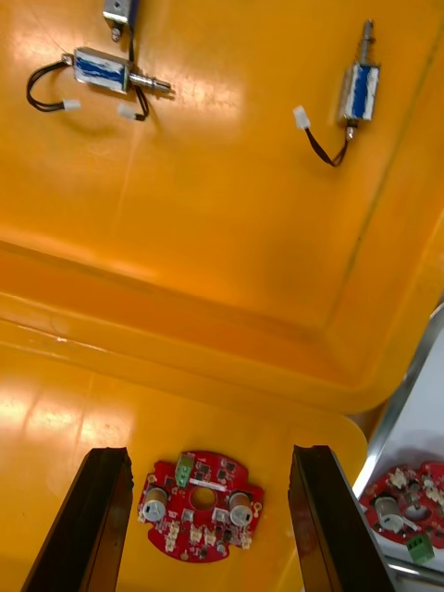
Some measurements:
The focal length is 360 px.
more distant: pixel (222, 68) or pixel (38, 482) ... Pixel (38, 482)
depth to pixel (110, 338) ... 182 millimeters
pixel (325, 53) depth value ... 204 millimeters
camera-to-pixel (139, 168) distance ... 223 millimeters
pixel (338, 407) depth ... 187 millimeters
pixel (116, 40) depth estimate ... 198 millimeters
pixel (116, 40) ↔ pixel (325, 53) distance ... 117 millimeters
